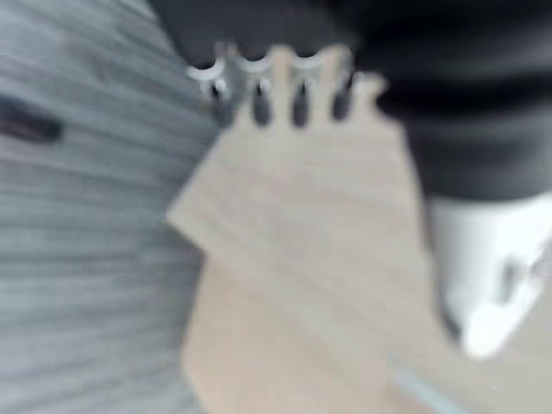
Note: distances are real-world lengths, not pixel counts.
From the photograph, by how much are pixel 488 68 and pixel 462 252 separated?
2.57 inches

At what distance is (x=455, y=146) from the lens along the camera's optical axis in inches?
4.16

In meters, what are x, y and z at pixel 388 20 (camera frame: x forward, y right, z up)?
(0.088, 0.035, 0.066)

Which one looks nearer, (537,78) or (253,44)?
(537,78)

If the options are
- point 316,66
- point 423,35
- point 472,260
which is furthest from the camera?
point 316,66

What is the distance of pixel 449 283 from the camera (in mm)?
120

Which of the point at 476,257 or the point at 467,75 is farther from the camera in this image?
the point at 476,257

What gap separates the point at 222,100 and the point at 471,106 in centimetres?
14.5

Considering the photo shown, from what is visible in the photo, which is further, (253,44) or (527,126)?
(253,44)

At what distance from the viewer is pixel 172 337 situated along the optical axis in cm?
100.7

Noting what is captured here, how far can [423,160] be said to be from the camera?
8.8 centimetres

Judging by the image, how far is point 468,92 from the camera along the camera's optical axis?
0.245 ft

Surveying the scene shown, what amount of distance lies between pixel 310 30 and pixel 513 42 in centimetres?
7.5

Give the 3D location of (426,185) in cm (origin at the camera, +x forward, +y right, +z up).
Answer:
(9.4, 5.0, 1.3)

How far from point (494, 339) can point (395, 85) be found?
0.14m

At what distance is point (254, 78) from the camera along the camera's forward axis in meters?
0.17

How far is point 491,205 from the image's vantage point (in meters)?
0.08

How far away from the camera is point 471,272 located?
106mm

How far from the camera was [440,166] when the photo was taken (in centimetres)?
8.4

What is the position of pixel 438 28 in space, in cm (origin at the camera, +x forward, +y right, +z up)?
(6.9, 4.0, 5.0)

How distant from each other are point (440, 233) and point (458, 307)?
0.05 meters

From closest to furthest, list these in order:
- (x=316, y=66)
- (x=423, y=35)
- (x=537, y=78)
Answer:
(x=537, y=78)
(x=423, y=35)
(x=316, y=66)

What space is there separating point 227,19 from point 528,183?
13.8 centimetres
